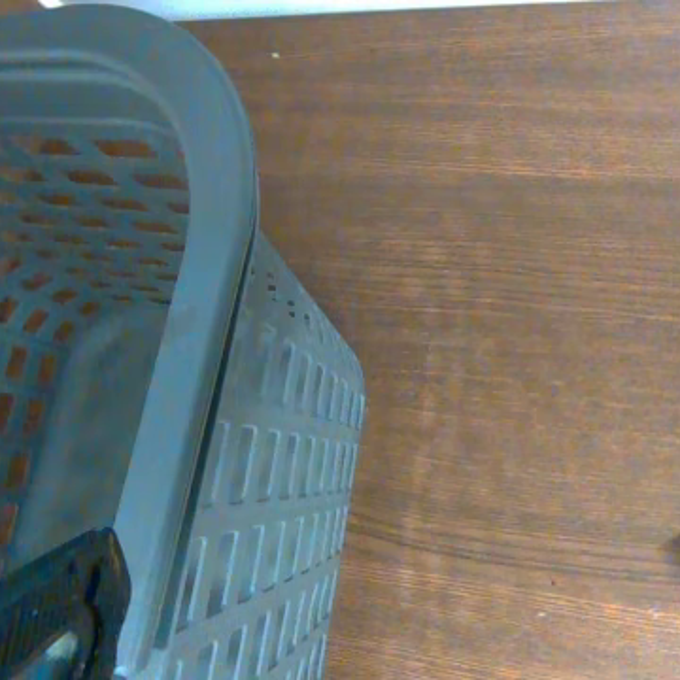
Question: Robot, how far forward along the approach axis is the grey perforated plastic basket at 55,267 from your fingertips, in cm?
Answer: 29.2 cm

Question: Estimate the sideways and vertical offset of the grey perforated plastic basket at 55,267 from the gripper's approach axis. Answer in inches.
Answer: left by 9.3 in, then down by 2.1 in

